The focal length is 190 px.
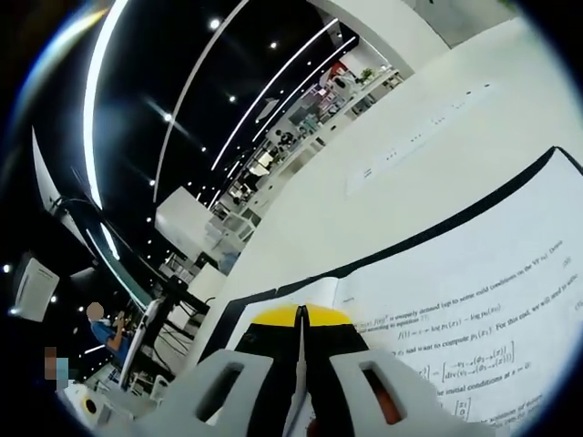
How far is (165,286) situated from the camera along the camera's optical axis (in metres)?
0.425

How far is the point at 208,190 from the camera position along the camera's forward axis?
5.049 metres

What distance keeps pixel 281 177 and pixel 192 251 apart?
9.413 feet

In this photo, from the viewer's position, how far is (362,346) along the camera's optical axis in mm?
63

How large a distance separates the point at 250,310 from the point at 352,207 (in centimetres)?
19.4

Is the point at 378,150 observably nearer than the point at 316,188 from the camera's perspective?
Yes

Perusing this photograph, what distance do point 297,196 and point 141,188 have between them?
4145mm

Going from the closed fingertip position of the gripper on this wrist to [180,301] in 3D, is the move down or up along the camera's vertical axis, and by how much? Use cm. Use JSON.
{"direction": "down", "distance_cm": 16.8}

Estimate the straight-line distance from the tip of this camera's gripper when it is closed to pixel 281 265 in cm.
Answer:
14.9

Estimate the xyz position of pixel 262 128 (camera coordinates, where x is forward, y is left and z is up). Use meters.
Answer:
(5.401, 1.106, 2.908)

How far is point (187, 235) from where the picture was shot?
145.94 inches

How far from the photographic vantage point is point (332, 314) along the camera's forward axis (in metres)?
0.091

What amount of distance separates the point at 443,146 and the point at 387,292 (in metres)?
0.158

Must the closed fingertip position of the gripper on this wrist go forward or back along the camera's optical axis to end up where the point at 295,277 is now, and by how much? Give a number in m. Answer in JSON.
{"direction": "forward", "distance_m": 0.088}

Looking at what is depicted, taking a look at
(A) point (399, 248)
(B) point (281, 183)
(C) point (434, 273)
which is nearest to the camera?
(C) point (434, 273)

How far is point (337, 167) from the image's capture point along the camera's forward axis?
0.403 m

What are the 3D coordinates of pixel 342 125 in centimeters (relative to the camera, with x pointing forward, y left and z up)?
(187.1, -48.2, 106.2)

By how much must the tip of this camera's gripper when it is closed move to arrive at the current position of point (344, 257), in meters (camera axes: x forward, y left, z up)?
(0.042, -0.037, 0.031)

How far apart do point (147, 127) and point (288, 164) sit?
2.488m

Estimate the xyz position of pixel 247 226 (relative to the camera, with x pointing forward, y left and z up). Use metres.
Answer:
(3.087, 0.839, -0.057)

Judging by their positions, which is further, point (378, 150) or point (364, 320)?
point (378, 150)

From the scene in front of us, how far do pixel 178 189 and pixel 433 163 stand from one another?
532.8 centimetres

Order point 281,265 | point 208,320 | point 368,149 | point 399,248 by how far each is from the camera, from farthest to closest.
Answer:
point 208,320 > point 368,149 > point 281,265 > point 399,248

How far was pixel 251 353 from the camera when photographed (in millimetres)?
59

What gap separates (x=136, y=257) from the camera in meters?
0.412

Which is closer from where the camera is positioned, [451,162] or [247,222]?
[451,162]

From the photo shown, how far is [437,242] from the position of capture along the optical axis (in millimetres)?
88
